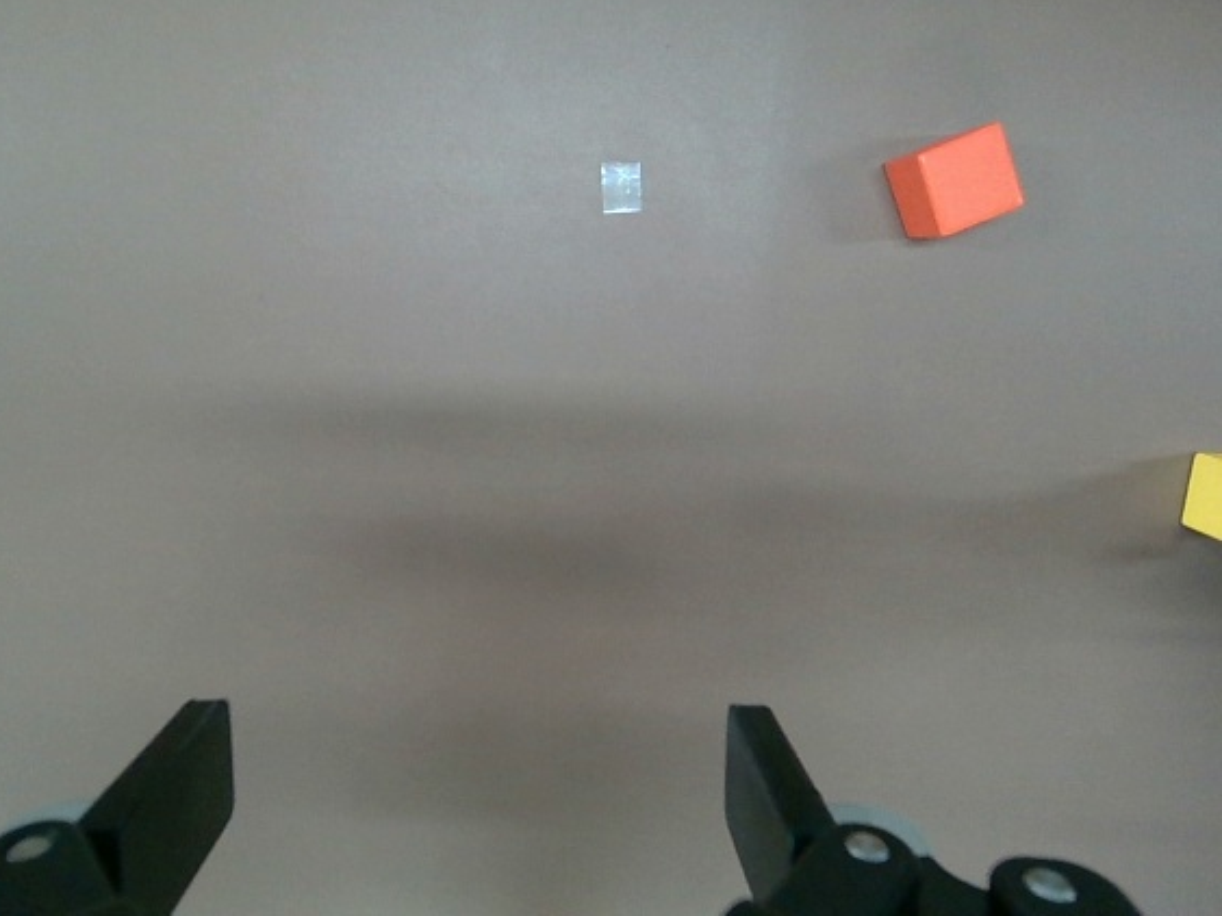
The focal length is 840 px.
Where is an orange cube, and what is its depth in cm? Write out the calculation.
Pixel: (958, 183)
Edge pixels: (942, 142), (970, 227)
Apparent size = √((970 - 942)² + (227 - 142)²) = 89 px
Actual size ≈ 5.0 cm
Distance = focal length · actual size / apparent size = 840 · 5.0 / 89 = 47.2 cm
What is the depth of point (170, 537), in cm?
56.0
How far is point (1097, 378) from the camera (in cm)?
53.1
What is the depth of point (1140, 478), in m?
0.543
